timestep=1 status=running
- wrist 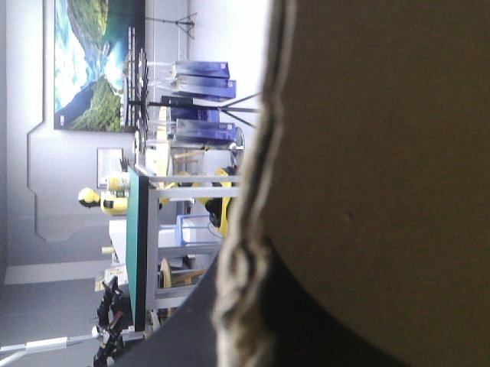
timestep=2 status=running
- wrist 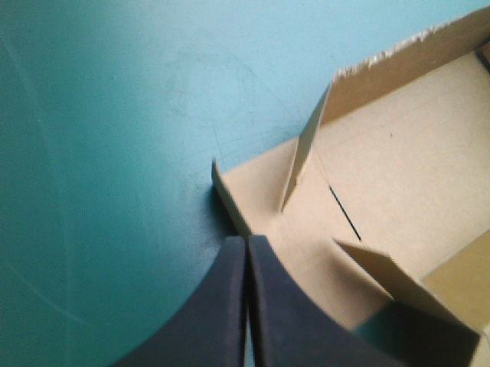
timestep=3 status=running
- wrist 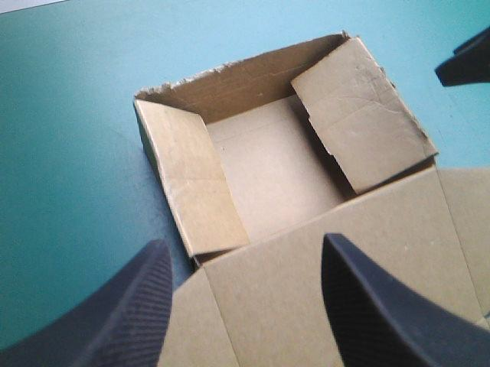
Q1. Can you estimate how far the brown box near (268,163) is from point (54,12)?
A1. Around 0.38 m.

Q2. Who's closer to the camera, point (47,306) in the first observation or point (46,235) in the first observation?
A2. Point (47,306) in the first observation.

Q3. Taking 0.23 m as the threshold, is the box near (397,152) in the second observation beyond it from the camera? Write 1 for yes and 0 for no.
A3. 1

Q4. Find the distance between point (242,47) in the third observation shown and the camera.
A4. Around 0.57 m.

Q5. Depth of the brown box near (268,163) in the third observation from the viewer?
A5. Around 0.49 m.

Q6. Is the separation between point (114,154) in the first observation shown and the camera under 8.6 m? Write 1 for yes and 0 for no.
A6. 1

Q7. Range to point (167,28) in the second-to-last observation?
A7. Around 0.41 m.

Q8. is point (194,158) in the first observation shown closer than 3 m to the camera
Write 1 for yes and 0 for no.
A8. 0

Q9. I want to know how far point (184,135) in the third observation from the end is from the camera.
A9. Around 2.38 m.

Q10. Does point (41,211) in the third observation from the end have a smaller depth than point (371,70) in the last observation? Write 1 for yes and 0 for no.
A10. 0

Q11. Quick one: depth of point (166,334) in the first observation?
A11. Around 0.07 m.

